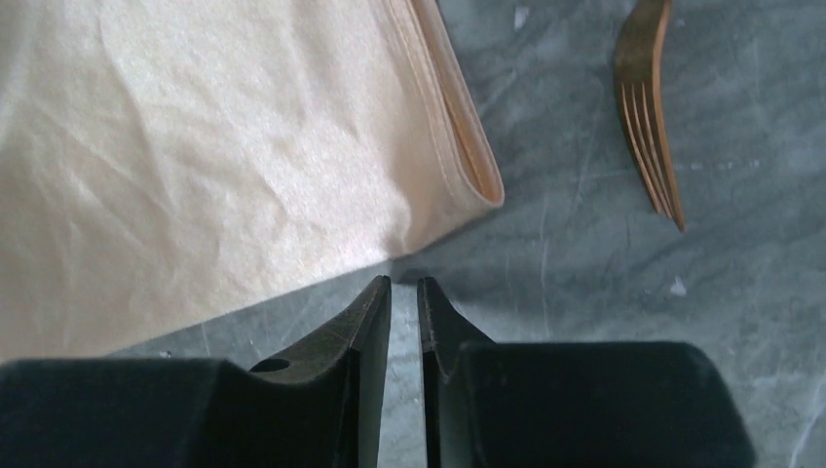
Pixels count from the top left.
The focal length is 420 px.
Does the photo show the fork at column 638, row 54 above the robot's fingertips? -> yep
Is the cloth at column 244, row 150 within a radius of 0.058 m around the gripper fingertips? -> nope
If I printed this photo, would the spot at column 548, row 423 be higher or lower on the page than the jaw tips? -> lower
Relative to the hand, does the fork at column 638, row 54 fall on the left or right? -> right
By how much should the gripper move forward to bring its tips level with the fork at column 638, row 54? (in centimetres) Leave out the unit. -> 1.8
